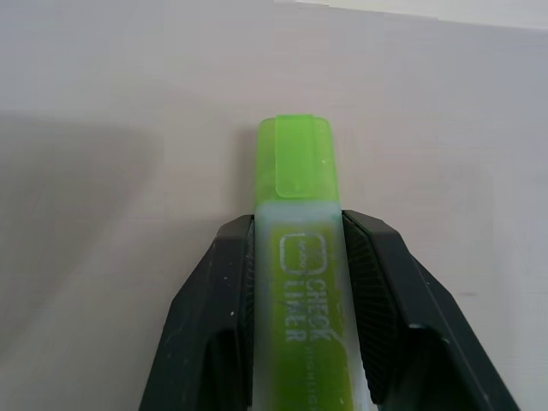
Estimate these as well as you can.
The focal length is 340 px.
What depth does the camera see the surface at 323,344 at? No need to be exact.

0.07m

what depth is the green highlighter near 297,258 at
No need to be exact.

0.08m

Depth-wise, which is further back, the surface at 158,211 or the surface at 318,357?

the surface at 158,211

